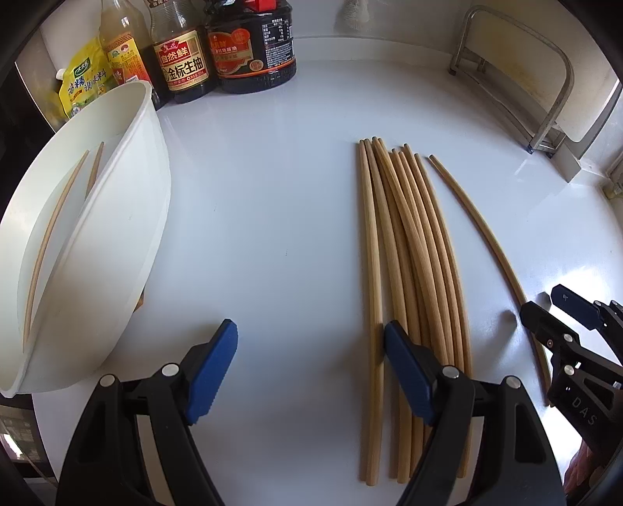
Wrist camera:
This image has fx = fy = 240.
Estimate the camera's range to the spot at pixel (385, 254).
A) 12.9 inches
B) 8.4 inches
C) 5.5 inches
C) 5.5 inches
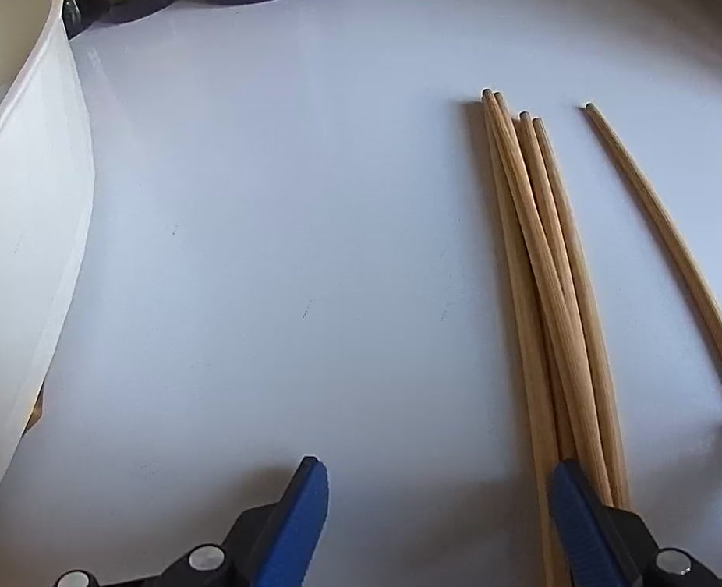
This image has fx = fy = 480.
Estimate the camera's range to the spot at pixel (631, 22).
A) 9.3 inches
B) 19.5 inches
A) 9.3 inches
